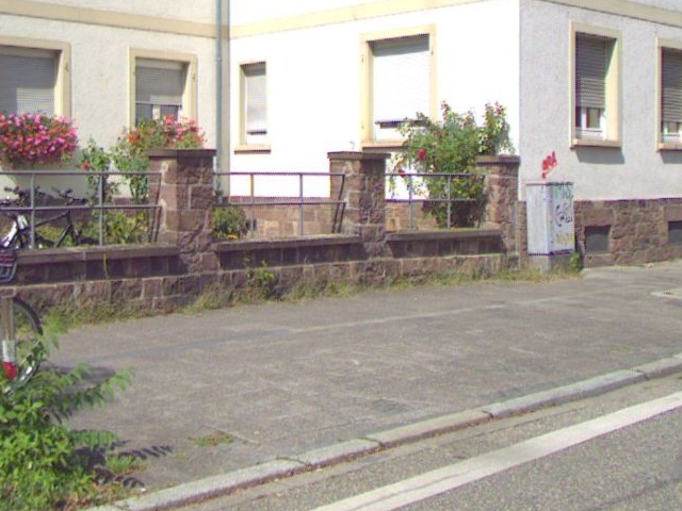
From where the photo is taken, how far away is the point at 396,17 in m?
16.6

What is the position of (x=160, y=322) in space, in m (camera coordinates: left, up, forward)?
(1.74, -0.61, 10.05)

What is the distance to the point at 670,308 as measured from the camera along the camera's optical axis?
12.5 m

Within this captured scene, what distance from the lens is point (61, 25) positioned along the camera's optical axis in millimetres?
16345

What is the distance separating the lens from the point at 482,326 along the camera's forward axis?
10.5 m

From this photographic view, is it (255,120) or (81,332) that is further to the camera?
(255,120)

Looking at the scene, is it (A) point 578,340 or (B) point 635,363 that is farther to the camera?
(A) point 578,340

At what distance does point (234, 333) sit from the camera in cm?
937

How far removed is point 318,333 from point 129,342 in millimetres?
1748

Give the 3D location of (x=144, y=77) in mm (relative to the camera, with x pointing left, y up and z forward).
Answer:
(3378, 2960, 17857)

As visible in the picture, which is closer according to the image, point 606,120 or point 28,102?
point 28,102

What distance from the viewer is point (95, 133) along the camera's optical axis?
55.7 feet

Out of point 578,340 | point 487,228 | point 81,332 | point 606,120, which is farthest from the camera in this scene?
point 606,120

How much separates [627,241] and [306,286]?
7333mm

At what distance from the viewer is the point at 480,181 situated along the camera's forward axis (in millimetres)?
14973

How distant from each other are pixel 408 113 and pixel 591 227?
10.4 feet

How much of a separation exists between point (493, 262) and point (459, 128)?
194 cm

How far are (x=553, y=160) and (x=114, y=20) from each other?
7270mm

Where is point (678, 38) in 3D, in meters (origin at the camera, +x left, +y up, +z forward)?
(-5.51, 3.51, 18.66)

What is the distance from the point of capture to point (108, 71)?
1713 centimetres

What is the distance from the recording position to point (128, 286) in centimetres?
1017

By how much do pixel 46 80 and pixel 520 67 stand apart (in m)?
7.26

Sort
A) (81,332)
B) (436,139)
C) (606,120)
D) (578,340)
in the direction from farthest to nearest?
1. (606,120)
2. (436,139)
3. (578,340)
4. (81,332)
